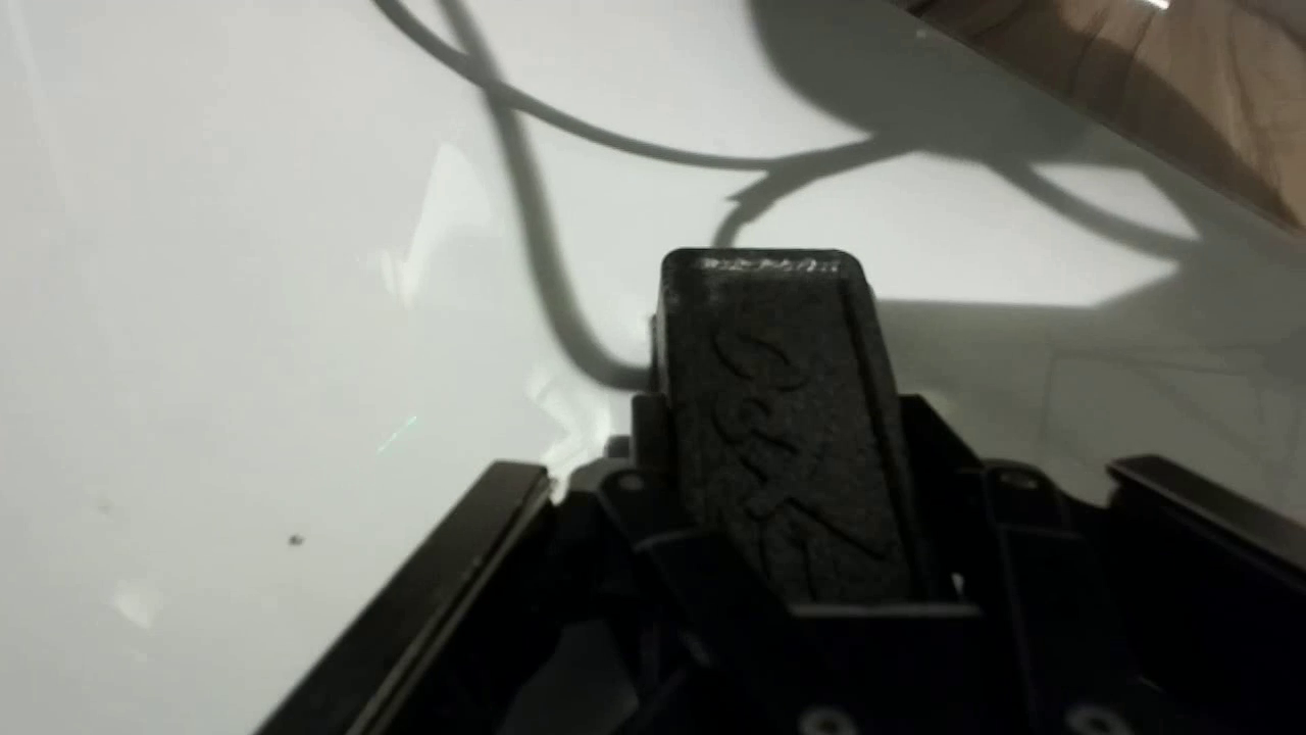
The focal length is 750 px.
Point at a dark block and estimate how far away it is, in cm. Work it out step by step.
Position in the image: (771, 347)
Edges: (672, 452), (898, 405)
Size in the image = sqrt((898 - 672)^2 + (452 - 405)^2) = 231 px
True size ≈ 4.6 cm
Depth = focal length * true size / size in the image = 750 * 4.6 / 231 = 14.9 cm
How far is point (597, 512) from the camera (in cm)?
12.2
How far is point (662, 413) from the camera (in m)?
0.149
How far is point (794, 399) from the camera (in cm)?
14.8
